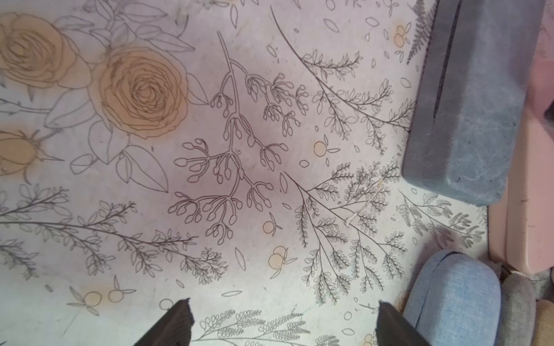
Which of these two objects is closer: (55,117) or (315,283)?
(55,117)

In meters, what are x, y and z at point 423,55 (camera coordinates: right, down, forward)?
(0.109, -0.082, 0.167)

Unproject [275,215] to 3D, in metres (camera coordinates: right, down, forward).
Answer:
(-0.001, 0.024, 0.138)

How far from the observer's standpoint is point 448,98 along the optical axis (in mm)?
143

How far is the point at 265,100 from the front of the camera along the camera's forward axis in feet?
0.435

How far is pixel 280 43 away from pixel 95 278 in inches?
5.73

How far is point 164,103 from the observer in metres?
0.118

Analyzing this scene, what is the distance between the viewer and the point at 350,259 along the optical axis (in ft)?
0.514

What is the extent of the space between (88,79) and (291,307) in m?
0.154

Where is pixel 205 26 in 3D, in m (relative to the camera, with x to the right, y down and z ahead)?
(-0.035, -0.070, 0.122)

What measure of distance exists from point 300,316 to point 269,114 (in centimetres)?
12.0

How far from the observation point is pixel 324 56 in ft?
0.466

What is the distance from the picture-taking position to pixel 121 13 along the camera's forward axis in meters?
0.111

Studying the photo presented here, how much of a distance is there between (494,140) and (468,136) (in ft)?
0.089

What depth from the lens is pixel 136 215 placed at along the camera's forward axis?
0.385ft

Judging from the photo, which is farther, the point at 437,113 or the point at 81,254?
the point at 437,113

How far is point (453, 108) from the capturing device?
0.139m

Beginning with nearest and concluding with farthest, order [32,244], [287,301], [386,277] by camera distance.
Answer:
[32,244]
[287,301]
[386,277]

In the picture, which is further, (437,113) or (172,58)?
(437,113)

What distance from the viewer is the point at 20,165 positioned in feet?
0.340

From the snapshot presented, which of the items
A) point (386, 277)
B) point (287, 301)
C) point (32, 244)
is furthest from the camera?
point (386, 277)

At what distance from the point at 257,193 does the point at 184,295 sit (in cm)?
6.3

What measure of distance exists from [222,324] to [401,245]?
0.134 meters
